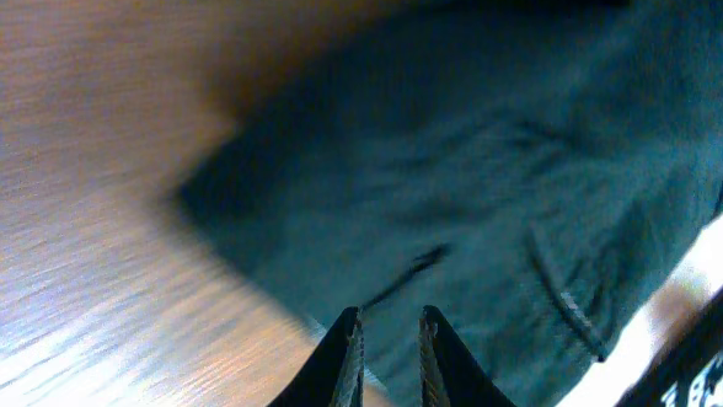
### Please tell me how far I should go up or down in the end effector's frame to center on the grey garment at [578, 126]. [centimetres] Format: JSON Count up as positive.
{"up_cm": 1.3}

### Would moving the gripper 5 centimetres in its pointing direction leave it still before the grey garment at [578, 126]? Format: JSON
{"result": true}

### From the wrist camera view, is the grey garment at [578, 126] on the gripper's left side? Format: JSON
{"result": false}

